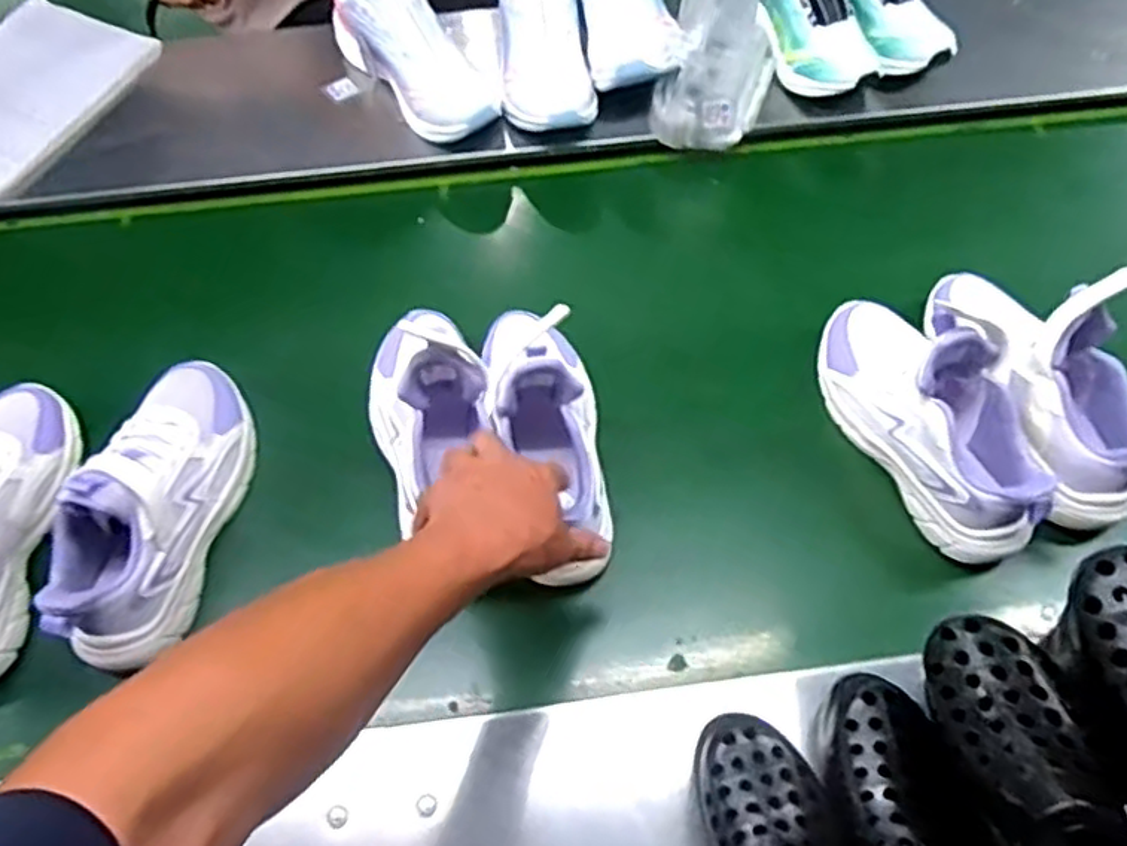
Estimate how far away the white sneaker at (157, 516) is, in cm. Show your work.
Edges: (207, 361), (83, 662)
Actual size across the view ≈ 25.6 cm
Size in the image = sqrt((207 - 83)^2 + (662 - 361)^2) = 326 px
Focal length ≈ 840 px
Distance = focal length * actual size / size in the image = 840 * 25.6 / 326 = 66.0 cm
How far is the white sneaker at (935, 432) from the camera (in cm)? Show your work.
Edges: (841, 304), (1028, 543)
Actual size across the view ≈ 25.4 cm
Size in the image = sqrt((1028 - 841)^2 + (543 - 304)^2) = 303 px
Distance = focal length * actual size / size in the image = 840 * 25.4 / 303 = 70.4 cm
